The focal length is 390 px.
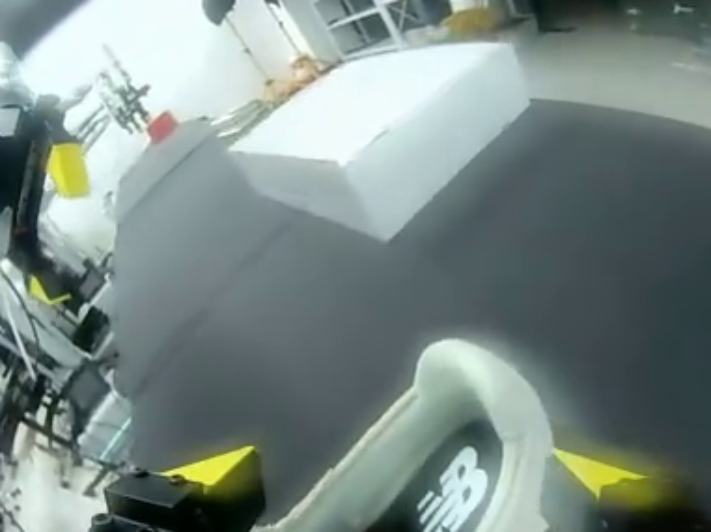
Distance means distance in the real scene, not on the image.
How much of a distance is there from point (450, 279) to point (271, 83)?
475.2cm

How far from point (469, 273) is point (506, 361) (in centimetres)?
9.2

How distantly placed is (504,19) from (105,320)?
3677mm

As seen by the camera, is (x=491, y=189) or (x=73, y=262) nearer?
(x=491, y=189)

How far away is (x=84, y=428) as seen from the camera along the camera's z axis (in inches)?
56.83

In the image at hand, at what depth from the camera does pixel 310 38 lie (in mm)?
4345

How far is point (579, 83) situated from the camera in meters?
1.94

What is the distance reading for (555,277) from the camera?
10.80 inches

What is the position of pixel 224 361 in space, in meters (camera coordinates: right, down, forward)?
(-0.148, 0.102, 0.417)

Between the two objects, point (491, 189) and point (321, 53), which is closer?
point (491, 189)

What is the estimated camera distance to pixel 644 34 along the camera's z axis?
6.774ft

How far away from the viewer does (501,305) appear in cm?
28.3

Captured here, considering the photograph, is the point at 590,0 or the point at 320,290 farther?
the point at 590,0

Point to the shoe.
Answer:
[448, 420]

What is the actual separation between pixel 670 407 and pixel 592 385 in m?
0.06

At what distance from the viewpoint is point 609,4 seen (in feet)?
9.11

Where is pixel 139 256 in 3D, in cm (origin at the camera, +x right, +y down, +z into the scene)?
(-55.8, -3.8, 90.8)

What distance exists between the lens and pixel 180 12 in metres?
3.45
